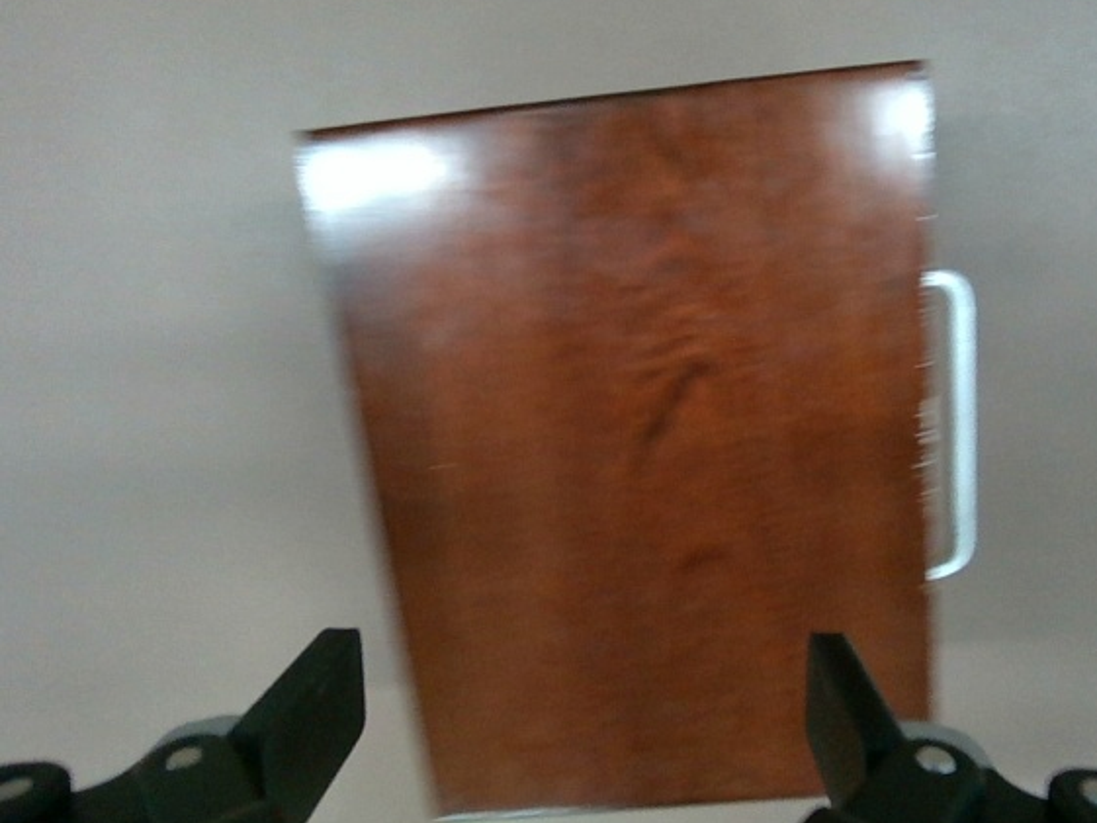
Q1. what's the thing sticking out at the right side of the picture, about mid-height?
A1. a silver handle

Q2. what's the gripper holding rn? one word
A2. nothing

Q3. Before the grasp: does the box at (x=646, y=436) fit within a 0.4 meters grip aperture? Return JSON.
A3. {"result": true}

Q4. What's the distance from my viewpoint to the box at (x=646, y=436)? [m] Round it. Return JSON.
A4. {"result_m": 0.34}

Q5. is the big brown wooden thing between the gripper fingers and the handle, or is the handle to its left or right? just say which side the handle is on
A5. right

